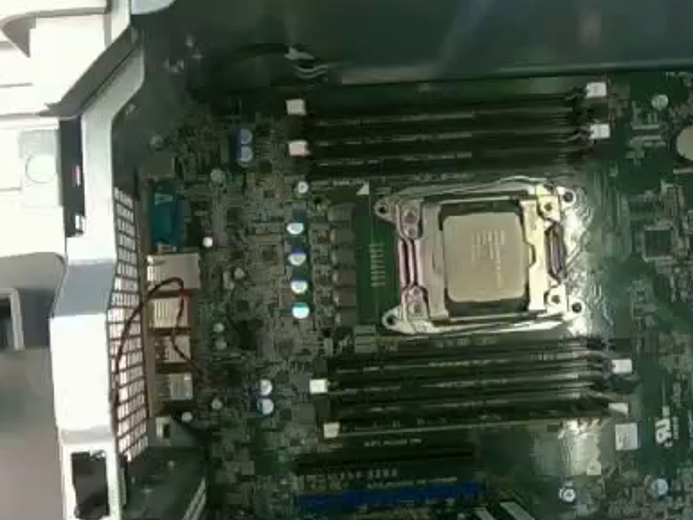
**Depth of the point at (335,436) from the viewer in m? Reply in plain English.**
Estimated at 0.333 metres.

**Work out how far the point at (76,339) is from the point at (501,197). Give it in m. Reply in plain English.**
I'd say 0.229 metres.

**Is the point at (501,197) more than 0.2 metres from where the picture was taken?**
yes

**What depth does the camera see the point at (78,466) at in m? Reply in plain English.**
Maybe 0.199 metres.

